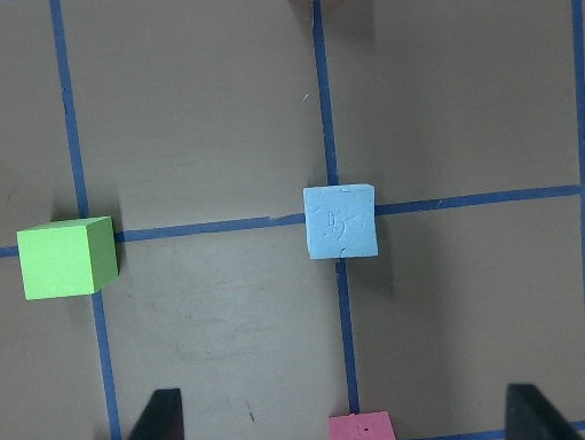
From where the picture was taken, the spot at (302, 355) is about 52.8 centimeters away.
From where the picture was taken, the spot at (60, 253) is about 45.8 centimeters away.
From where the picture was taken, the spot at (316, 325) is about 52.4 centimeters away.
